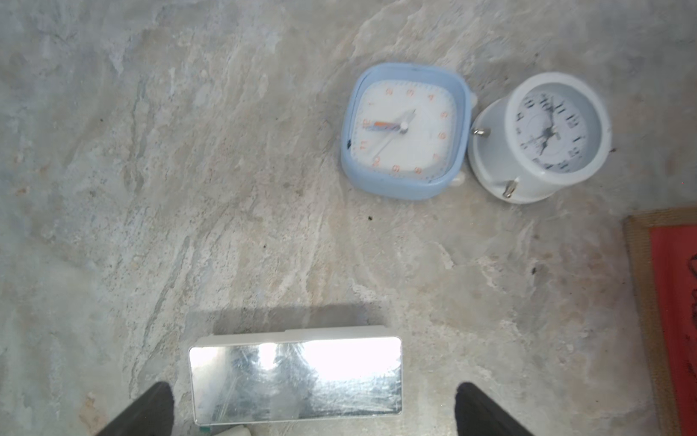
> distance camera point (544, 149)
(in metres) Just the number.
0.229
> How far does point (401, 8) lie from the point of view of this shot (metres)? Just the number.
0.280
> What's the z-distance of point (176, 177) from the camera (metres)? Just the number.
0.241
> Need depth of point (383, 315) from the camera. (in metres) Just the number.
0.241
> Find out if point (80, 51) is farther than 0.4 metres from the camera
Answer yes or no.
No.
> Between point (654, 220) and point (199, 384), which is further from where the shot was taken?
point (654, 220)
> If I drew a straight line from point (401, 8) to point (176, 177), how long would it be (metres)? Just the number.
0.251
